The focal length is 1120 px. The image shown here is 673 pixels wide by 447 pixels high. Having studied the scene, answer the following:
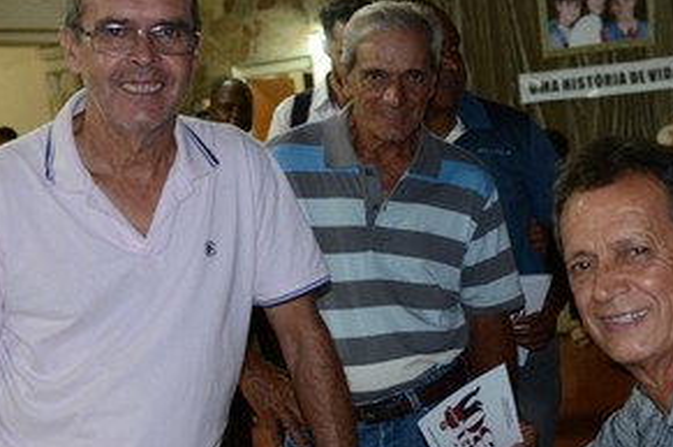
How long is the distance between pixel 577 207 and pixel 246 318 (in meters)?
0.77

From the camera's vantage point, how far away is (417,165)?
2546 mm

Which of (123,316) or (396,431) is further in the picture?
(396,431)

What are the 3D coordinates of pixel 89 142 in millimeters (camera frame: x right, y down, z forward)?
(-432, -141, 1983)

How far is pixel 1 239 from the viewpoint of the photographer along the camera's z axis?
186 centimetres

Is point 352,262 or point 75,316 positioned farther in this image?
point 352,262

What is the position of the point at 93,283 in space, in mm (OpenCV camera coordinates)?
(-398, 99, 1855)

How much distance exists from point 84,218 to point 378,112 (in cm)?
85

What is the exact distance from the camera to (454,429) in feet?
6.72

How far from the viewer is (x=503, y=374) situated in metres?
2.06

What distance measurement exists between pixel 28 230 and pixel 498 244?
1128mm

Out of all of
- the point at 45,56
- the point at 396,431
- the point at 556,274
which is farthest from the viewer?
the point at 45,56

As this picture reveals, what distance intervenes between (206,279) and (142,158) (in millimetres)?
242

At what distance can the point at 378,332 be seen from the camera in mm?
2491

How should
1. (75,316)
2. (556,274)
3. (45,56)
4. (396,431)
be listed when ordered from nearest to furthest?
1. (75,316)
2. (396,431)
3. (556,274)
4. (45,56)

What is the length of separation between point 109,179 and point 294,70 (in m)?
9.31

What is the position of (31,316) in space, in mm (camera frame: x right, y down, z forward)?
(-504, 154, 1873)

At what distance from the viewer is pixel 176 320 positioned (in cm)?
189

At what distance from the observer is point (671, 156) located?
1.54 m

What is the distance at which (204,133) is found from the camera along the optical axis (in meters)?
2.08

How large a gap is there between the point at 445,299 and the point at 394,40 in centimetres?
59

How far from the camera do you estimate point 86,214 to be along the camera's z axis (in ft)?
6.17

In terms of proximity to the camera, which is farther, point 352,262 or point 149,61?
point 352,262
